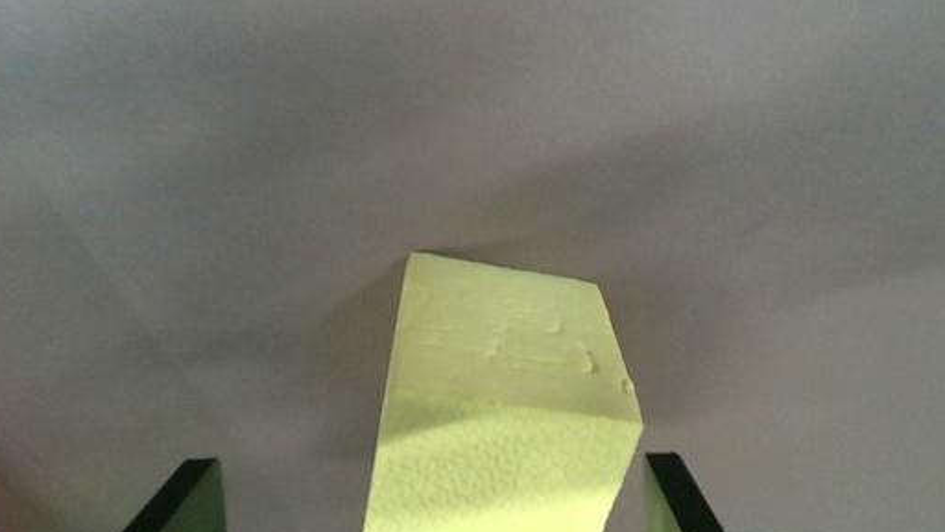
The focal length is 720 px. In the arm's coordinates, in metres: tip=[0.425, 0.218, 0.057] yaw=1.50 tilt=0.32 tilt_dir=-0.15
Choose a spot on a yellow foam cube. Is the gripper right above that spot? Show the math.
Yellow foam cube: pixel (512, 422)
Going straight down, the gripper lands at: (435, 460)
Offset right in the image ≈ 0.018 m
Offset up in the image ≈ 0.010 m
Image right, in the arm's axes = (cos(yaw), sin(yaw)) = (cos(1.50), sin(1.50)) = (0.071, 0.997)
Image up, in the arm's axes = (-sin(yaw), cos(yaw)) = (-0.997, 0.071)
Move = offset right · image right + offset up · image up = 0.018 · (0.071, 0.997) + 0.010 · (-0.997, 0.071) = (-0.009, 0.019) m
Goal = tip + move = (0.425, 0.218) + (-0.009, 0.019) = (0.416, 0.237) m
Length of the move = √((-0.009)² + 0.019²) = 0.021 m
Lined up (within 0.02 m)? 0.021 ≥ 0.02, so no
